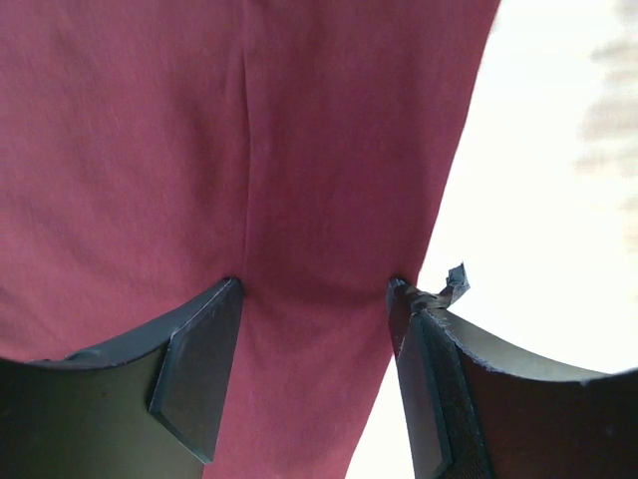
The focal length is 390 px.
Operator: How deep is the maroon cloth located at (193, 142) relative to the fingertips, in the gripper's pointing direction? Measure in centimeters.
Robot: 3.3
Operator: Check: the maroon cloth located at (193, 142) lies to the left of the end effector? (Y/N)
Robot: Y.
